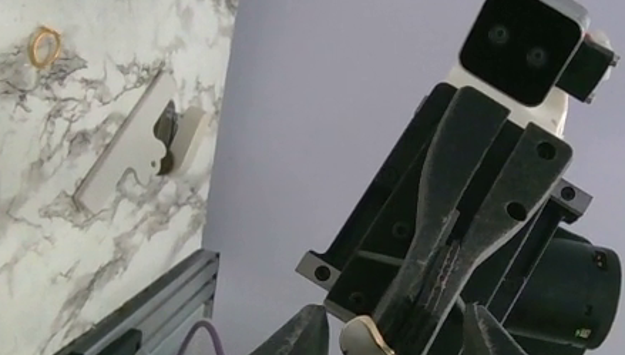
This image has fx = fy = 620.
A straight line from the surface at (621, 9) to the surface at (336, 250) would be 57.9cm long.
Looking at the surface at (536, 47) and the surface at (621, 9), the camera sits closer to the surface at (536, 47).
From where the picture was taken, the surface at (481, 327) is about 11.8cm away.
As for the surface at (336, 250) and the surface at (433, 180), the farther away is the surface at (336, 250).
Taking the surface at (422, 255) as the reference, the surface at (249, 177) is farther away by 61.5cm.
